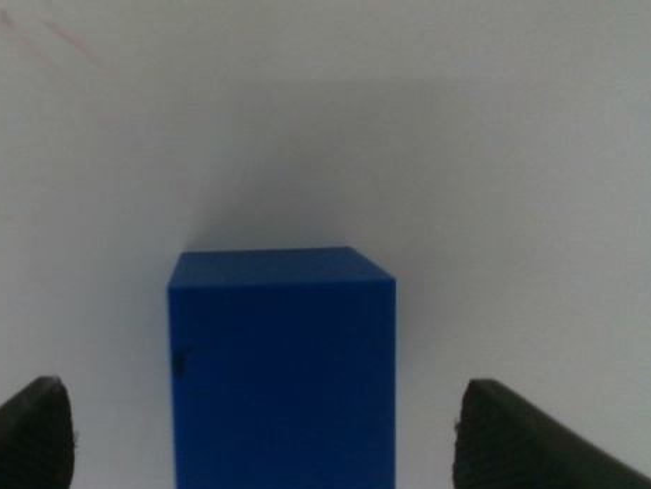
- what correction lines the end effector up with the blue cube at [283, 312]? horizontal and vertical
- right 0.4 cm, up 1.0 cm
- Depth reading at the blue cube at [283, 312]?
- about 13.9 cm
